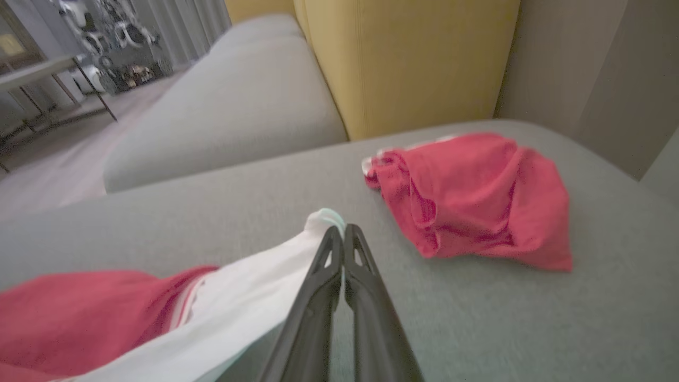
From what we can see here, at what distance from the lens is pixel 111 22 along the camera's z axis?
244.8cm

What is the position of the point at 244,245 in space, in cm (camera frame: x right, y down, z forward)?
(-9.4, 3.3, 25.6)

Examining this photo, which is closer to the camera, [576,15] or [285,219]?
[285,219]

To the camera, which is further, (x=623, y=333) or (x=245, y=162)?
(x=245, y=162)

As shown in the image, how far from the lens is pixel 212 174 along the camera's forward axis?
383 mm

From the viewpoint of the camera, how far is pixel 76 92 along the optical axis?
2.543 metres

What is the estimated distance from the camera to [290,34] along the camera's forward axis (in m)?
1.476

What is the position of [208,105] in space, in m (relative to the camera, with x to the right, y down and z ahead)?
(-0.330, -0.268, 0.649)

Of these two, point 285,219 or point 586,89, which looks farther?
point 586,89

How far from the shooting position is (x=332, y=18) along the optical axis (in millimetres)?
507

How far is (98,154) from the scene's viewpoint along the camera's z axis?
148.4 cm

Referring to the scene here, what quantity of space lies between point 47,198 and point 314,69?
142.9cm

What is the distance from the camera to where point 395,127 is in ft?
1.729

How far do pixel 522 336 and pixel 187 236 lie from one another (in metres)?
0.311

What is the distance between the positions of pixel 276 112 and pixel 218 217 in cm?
38.4

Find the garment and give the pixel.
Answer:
[249, 297]

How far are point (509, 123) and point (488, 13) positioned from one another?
18.2 centimetres

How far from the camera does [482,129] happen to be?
408 mm
